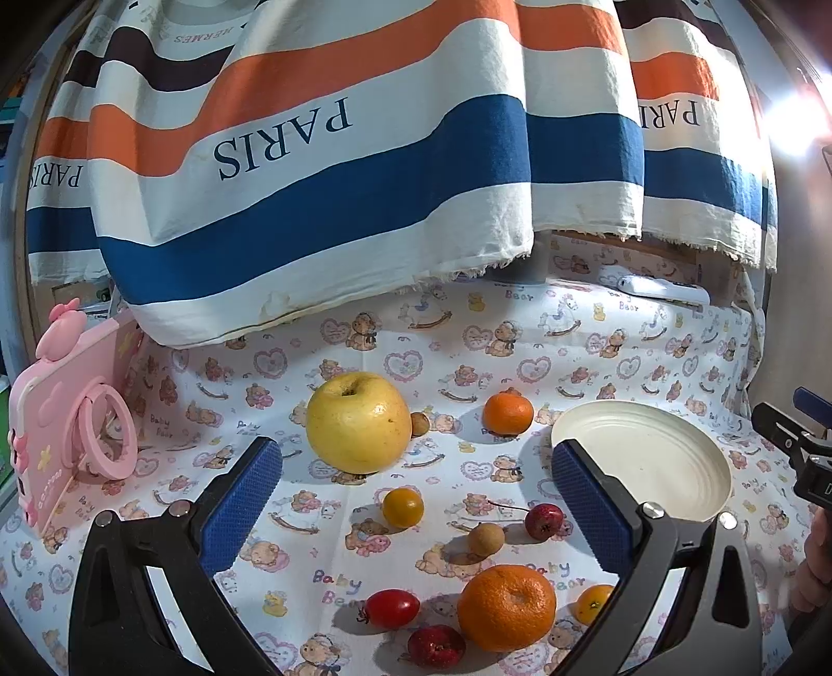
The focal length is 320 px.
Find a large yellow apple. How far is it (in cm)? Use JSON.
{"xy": [359, 428], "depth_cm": 21.9}
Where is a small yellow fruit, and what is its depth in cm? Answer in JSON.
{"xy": [486, 538], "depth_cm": 16.6}
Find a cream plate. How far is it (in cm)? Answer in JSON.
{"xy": [663, 458], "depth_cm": 23.1}
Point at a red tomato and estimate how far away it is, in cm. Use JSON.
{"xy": [388, 609], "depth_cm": 12.0}
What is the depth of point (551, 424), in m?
0.317
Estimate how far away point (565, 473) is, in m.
0.094
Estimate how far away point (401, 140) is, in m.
0.205
